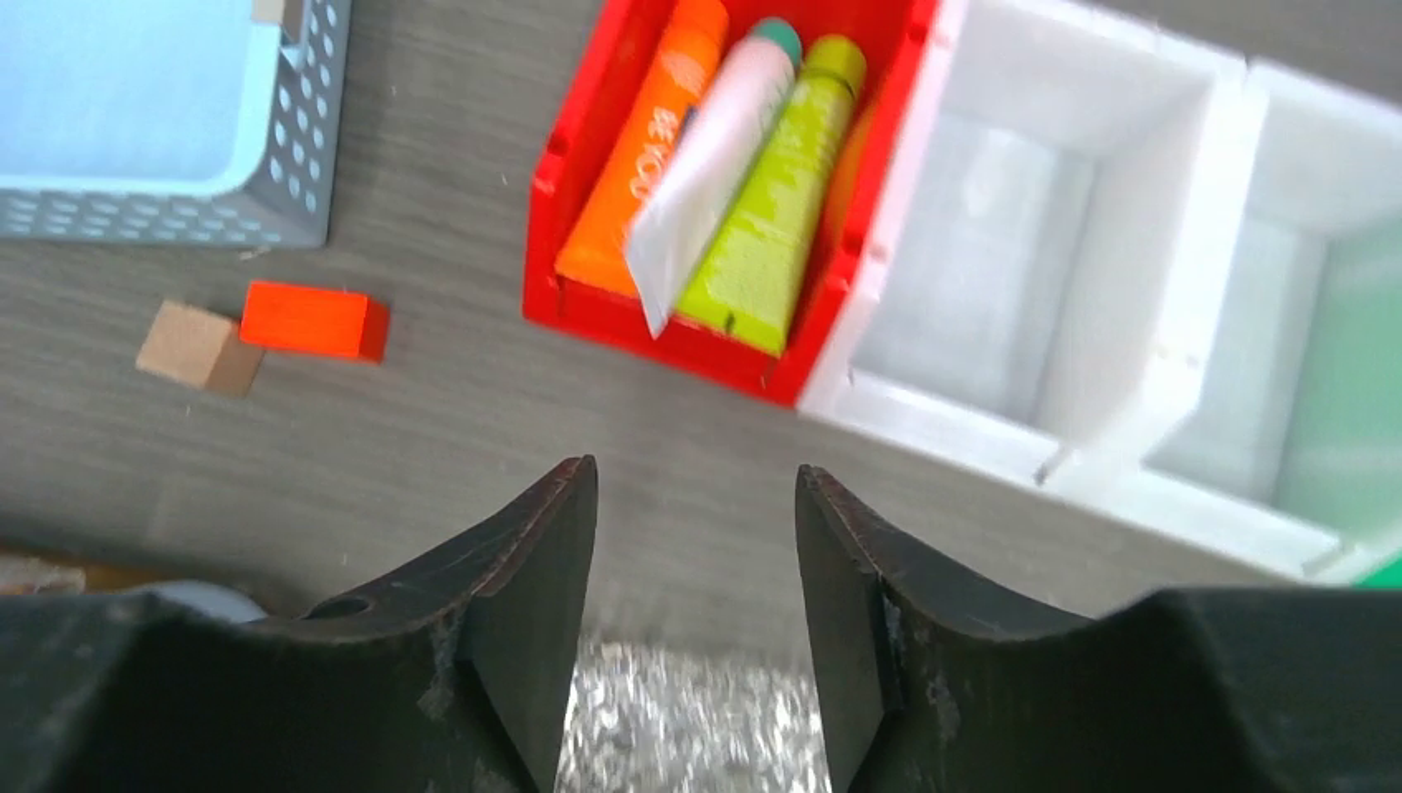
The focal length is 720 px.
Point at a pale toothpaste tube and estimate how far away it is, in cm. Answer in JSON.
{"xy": [678, 218], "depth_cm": 26.5}
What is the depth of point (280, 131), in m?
0.274
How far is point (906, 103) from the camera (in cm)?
26.6
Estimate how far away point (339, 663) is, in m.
0.046
